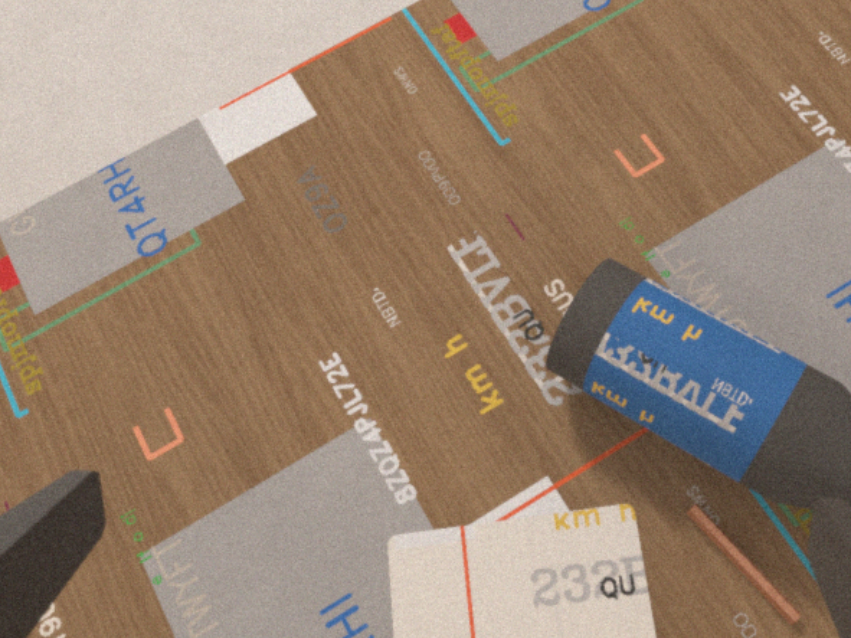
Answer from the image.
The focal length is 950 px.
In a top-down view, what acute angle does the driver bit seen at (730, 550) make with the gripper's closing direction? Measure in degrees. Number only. 47
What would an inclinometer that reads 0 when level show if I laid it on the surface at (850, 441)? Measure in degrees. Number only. 21
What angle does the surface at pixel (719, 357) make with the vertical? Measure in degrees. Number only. 83
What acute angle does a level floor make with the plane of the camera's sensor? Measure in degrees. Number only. 24
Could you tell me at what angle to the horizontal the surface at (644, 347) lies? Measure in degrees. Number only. 17
